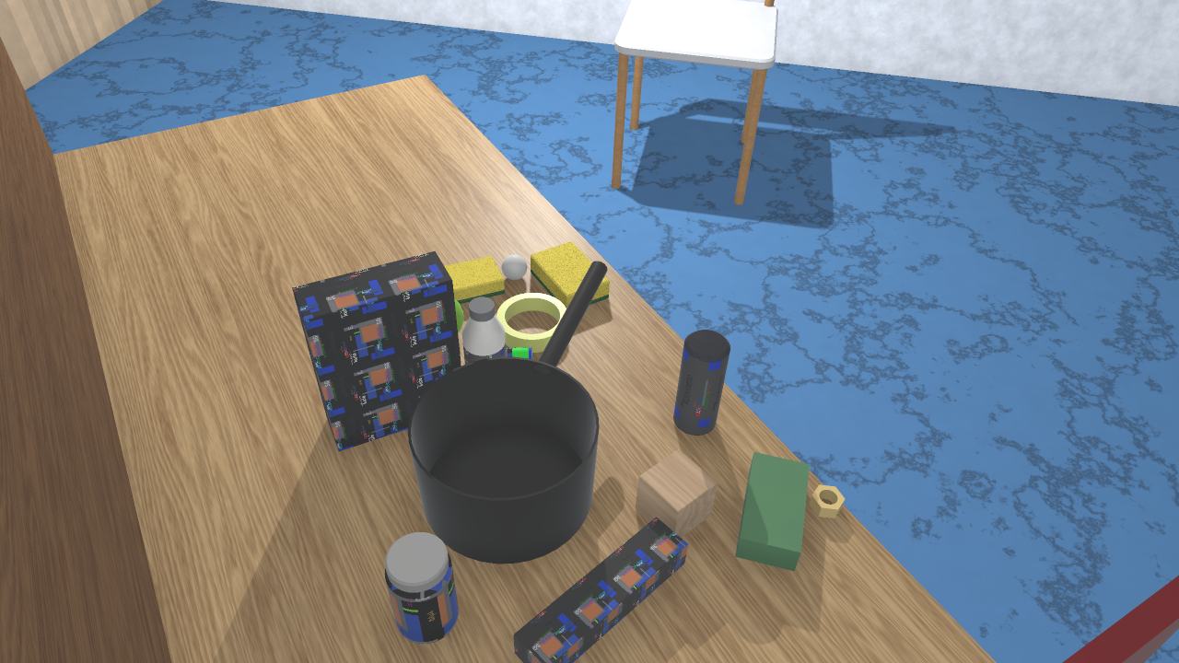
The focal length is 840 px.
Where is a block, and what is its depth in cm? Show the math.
Position in the image: (774, 512)
Opposite edges: (743, 506), (804, 516)
Span in pixels = √((804 - 743)² + (516 - 506)²) = 62 px
Physical span ≈ 6.6 cm
Distance = focal length × physical span / span in pixels = 840 × 6.6 / 62 = 89.4 cm
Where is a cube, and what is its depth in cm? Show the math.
Position in the image: (676, 494)
Opposite edges: (649, 469), (702, 521)
Span in pixels = √((702 - 649)² + (521 - 469)²) = 74 px
Physical span ≈ 8.3 cm
Distance = focal length × physical span / span in pixels = 840 × 8.3 / 74 = 94.2 cm
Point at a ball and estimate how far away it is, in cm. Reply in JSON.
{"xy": [514, 267], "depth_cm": 121.5}
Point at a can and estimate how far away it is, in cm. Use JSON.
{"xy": [701, 381], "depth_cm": 96.0}
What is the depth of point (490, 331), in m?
0.98
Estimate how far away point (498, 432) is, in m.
1.02
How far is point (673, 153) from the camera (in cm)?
275.9
